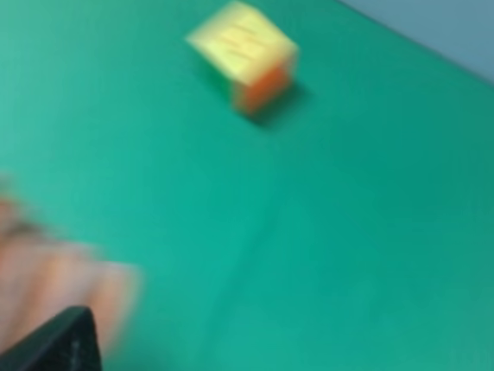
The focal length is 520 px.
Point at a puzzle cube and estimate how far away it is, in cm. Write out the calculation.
Position in the image: (238, 41)
Opposite edges: (222, 74), (279, 29)
Apparent size = √((279 − 222)² + (74 − 29)²) = 73 px
True size ≈ 6.4 cm
Distance = focal length × true size ÷ apparent size = 520 × 6.4 ÷ 73 = 45.6 cm
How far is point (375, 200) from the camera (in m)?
0.462
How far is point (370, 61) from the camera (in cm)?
51.1
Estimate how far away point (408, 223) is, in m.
0.457
